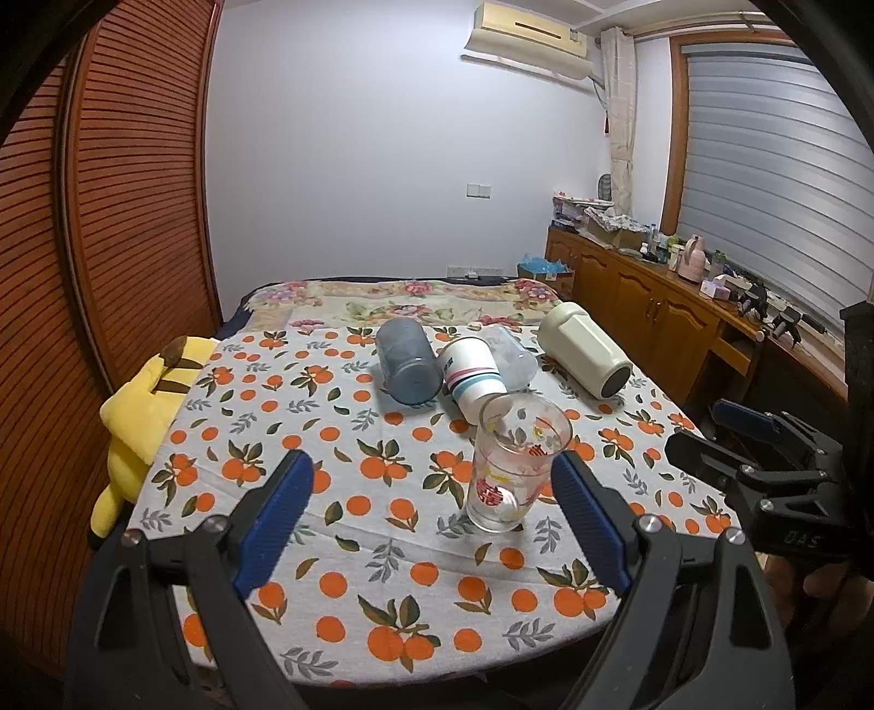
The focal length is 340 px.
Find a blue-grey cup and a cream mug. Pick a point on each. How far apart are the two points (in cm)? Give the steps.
Blue-grey cup: pixel (407, 361), depth ~ 36.1 cm
Cream mug: pixel (585, 350), depth ~ 41.3 cm
Difference across the image ~ 22.9 cm
Depth difference = 41.3 - 36.1 = 5.2 cm
Distance = sqrt(difference across the image**2 + depth difference**2) = sqrt(22.9**2 + 5.2**2) = 23.5 cm
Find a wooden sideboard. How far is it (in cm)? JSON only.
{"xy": [645, 295], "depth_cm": 147.4}
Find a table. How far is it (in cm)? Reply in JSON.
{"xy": [350, 557], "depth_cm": 22.0}
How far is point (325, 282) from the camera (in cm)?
145.1
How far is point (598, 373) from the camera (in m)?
0.393
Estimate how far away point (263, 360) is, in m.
0.433
